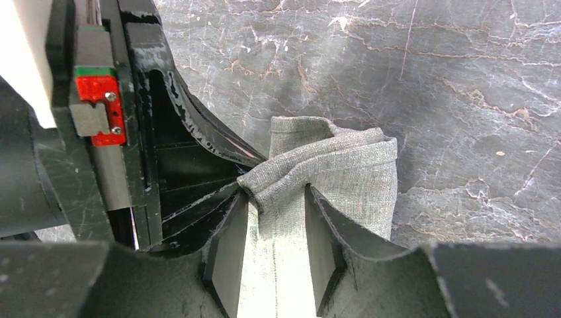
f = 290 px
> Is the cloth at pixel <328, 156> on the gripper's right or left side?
right
